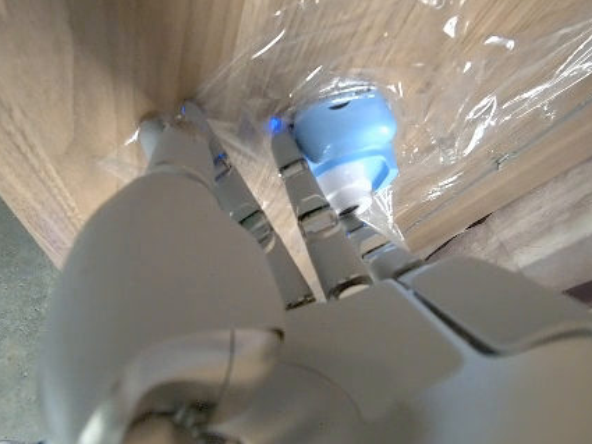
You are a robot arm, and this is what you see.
Distance of the point at [578, 113] relative to the point at [209, 71] in cm? Answer in a sentence.
Answer:
Measured in 3D, the distance from the point at [209, 71] to the point at [578, 113] is 26.1 cm.
Estimate the distance from the camera to the point at [31, 71]. Report lengths in cm. Answer in a sentence.
Answer:
In camera coordinates, the point at [31, 71] has a depth of 7.6 cm.
Please compute the straight-line distance between the point at [109, 160] and the point at [172, 100]. Report lengths in cm. Answer in a sentence.
Answer:
The real-world distance between the point at [109, 160] and the point at [172, 100] is approximately 3.6 cm.
Depth to the point at [172, 100], please. Report lengths in cm. Answer in a sentence.
Answer:
In this image, the depth of the point at [172, 100] is roughly 10.4 cm.
Let me know the depth of the point at [502, 3]. Report lengths in cm. Answer in a sentence.
Answer:
From the lens, the point at [502, 3] is about 13.2 cm away.
what depth is the point at [578, 113] at
Report lengths in cm. Answer in a sentence.
Answer:
The range from the camera to the point at [578, 113] is 24.6 cm.
Tell me if the point at [209, 71] is farther away than the point at [68, 9]. Answer yes or no.
Answer:
yes
